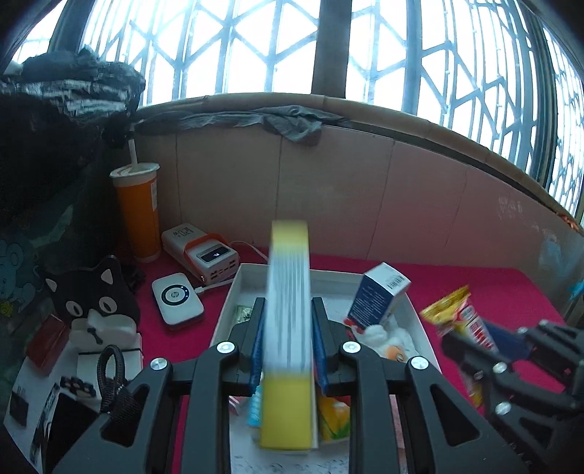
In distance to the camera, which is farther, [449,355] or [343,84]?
[343,84]

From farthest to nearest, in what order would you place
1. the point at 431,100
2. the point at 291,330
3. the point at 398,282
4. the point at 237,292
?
the point at 431,100 > the point at 237,292 > the point at 398,282 > the point at 291,330

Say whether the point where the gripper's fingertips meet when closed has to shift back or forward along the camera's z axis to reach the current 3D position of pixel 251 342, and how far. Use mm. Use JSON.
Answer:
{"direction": "back", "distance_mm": 49}

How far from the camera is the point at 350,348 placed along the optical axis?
0.253 ft

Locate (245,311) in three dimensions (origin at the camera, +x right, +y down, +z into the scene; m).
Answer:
(-0.060, 0.090, 0.293)

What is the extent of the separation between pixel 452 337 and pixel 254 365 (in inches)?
4.47

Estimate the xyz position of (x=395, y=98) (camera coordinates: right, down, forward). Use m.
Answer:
(0.277, -0.387, 0.449)

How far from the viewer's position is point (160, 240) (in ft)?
1.224

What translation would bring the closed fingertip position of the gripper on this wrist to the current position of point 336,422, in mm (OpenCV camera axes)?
(41, 121, 19)

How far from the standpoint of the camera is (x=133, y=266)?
293 millimetres

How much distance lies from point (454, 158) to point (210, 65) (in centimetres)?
65.5

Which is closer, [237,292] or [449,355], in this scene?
[449,355]

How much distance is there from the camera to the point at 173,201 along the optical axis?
401mm

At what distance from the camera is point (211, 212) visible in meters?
0.411

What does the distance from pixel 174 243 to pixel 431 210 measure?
0.497 m

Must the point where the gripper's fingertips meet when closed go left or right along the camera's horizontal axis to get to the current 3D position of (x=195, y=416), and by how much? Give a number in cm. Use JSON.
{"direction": "left", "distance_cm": 2.6}

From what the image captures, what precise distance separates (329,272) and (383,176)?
203 millimetres

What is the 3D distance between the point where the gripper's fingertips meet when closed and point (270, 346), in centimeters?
4.2

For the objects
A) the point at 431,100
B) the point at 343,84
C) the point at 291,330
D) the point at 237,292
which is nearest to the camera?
the point at 291,330

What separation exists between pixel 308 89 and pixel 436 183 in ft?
1.144

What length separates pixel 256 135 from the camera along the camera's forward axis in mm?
342

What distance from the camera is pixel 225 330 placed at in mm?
242

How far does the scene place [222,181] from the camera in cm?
38.1

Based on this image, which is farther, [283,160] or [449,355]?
[283,160]

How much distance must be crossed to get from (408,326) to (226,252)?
297 mm

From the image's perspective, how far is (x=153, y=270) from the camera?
33.6cm

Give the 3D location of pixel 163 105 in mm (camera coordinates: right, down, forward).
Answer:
(-242, -270, 317)
